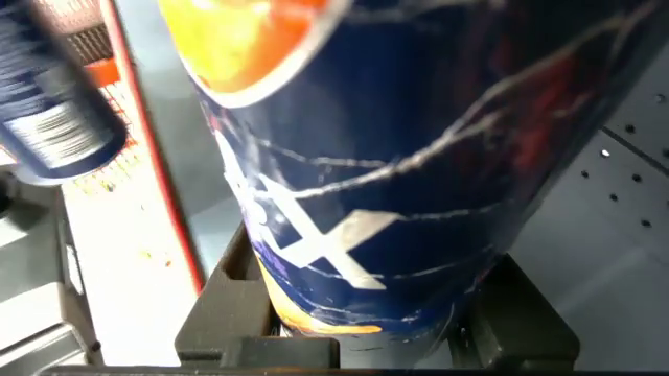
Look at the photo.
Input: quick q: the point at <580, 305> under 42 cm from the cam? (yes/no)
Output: yes
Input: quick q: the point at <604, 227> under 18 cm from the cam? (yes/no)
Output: no
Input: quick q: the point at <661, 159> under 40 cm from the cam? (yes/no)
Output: yes
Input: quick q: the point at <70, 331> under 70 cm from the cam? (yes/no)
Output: yes
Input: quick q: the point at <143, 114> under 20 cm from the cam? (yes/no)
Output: no
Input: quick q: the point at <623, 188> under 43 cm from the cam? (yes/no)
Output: yes
